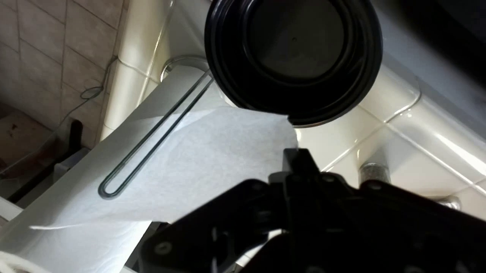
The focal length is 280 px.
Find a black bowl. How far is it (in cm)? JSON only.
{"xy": [294, 49], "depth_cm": 33.9}
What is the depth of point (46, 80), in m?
1.92
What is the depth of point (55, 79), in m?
1.89
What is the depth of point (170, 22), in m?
0.36
